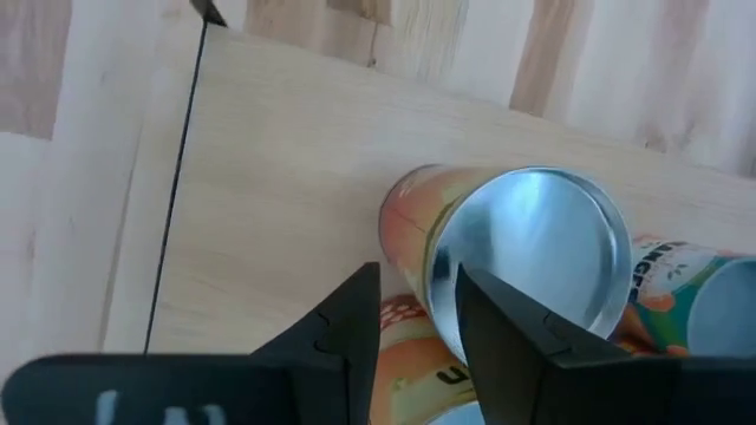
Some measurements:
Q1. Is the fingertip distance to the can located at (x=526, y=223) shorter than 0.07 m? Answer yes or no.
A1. Yes

